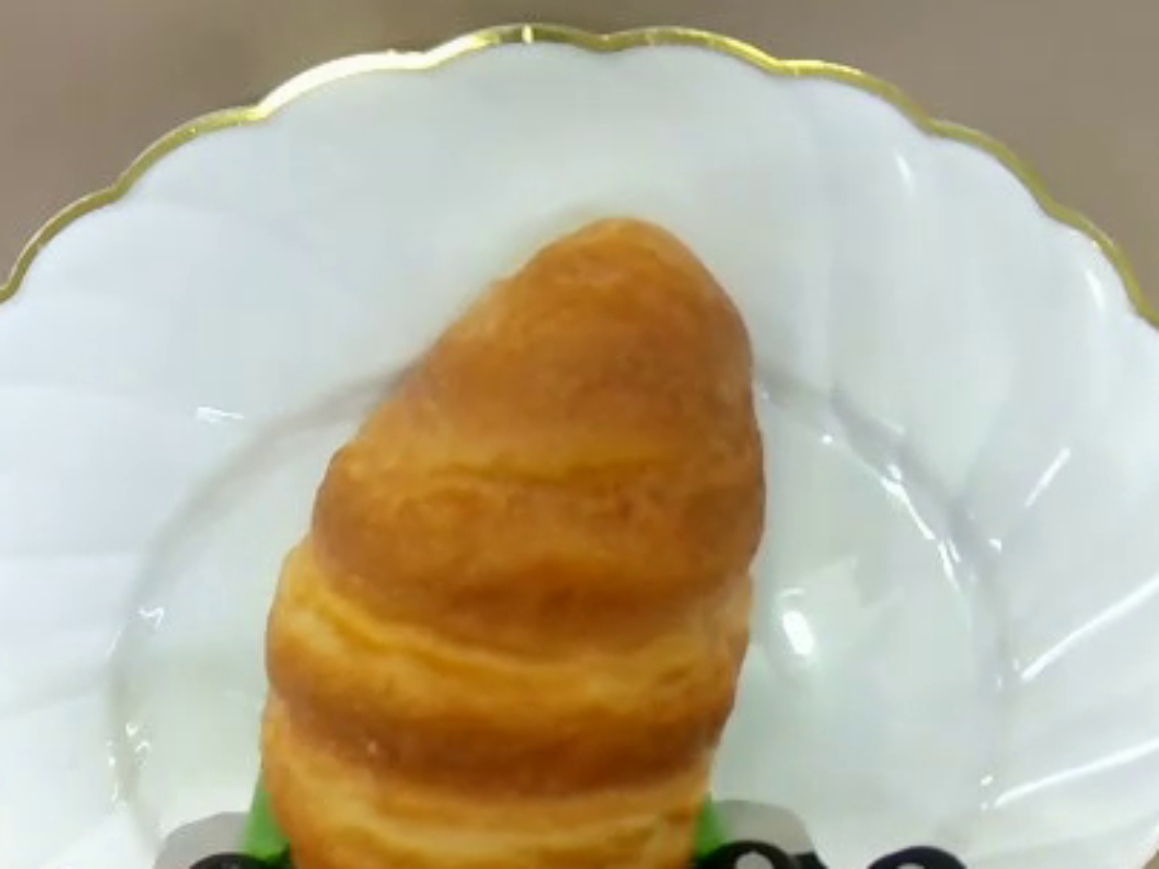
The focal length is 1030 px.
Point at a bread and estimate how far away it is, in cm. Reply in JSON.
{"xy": [506, 620], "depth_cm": 10.3}
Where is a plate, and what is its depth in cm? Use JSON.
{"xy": [985, 675], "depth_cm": 13.9}
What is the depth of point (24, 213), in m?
0.131
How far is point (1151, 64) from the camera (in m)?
0.109
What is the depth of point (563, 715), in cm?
10.3
